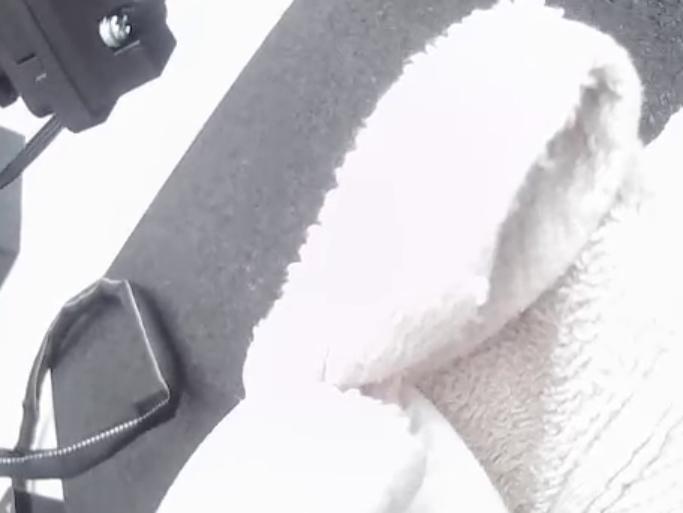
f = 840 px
**The spot at pixel <208, 35> is less than 860 mm from camera, true?**
yes

**Quick one: depth of the spot at pixel <258, 279>?**
~356 mm

**Estimate the distance between the camera and the spot at pixel <99, 339>.**
~470 mm

**Need to know if the spot at pixel <196, 182> is further from the camera than the spot at pixel <59, 261>.**
no

**Estimate depth: the spot at pixel <75, 485>.**
~439 mm

